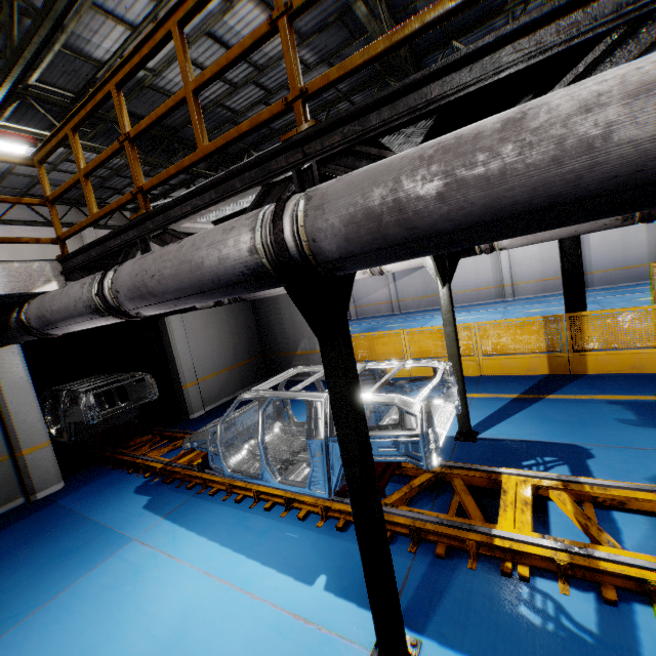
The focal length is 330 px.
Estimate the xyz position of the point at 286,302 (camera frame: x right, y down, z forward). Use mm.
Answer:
(-1497, -906, 11828)

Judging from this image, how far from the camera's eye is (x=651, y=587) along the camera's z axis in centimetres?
279

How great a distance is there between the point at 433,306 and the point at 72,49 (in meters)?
23.5

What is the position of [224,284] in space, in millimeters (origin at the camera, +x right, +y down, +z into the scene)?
(-667, -282, 2123)

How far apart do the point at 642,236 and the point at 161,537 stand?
85.4ft

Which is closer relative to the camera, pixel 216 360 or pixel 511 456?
pixel 511 456

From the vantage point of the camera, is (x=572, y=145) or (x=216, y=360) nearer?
(x=572, y=145)

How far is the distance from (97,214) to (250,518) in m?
4.56

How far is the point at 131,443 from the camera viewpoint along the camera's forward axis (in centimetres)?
869

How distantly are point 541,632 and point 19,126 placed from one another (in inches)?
495

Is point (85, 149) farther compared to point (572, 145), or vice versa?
point (85, 149)

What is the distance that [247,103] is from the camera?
10117 mm

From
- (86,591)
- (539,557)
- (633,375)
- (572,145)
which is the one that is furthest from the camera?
(633,375)

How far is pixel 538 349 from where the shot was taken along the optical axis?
27.2 feet

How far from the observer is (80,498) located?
21.4ft

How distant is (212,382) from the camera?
10906mm

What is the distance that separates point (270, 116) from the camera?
92.2 inches

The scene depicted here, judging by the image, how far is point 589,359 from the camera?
7777 millimetres

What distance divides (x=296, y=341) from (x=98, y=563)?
26.7 ft

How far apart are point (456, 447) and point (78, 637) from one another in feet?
18.3

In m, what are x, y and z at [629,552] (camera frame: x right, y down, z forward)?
(2.82, 2.10, 3.07)

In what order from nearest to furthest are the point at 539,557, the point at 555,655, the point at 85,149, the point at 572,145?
the point at 572,145 → the point at 555,655 → the point at 539,557 → the point at 85,149

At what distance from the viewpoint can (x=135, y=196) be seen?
10.9 feet
